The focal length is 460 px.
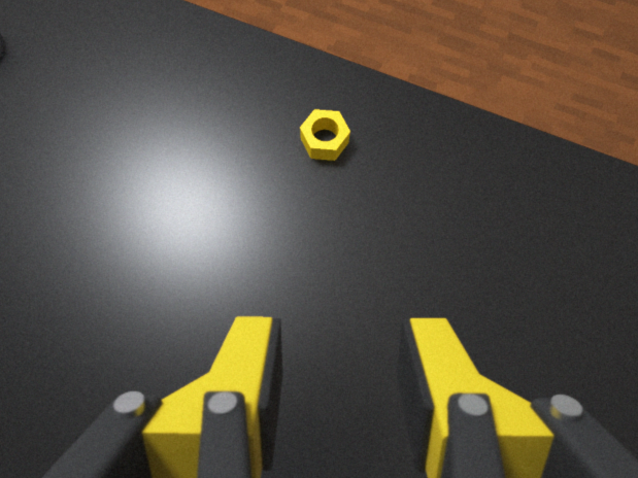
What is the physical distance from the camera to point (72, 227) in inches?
12.97

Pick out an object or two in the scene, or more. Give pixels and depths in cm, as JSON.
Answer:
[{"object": "nut", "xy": [325, 124], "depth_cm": 34.8}]

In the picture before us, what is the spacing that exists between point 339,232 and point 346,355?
8.7 cm

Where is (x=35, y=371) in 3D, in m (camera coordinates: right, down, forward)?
(-0.185, 0.086, 0.300)

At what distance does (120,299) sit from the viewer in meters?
0.314

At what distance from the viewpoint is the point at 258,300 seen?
1.033 ft

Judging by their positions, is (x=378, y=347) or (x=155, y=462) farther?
(x=378, y=347)

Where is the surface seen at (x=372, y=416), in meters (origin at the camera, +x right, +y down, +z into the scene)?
(0.034, 0.114, 0.293)

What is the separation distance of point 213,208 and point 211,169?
1.25 inches

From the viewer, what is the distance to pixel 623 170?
0.347 meters

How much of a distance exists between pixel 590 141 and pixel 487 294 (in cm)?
127.7

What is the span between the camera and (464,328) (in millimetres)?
310

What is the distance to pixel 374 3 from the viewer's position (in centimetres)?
149.0

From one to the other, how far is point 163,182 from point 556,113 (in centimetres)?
136.6

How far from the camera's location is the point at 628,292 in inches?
12.55

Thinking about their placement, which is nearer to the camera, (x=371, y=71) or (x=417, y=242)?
(x=417, y=242)

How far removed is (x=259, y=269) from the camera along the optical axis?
0.321m
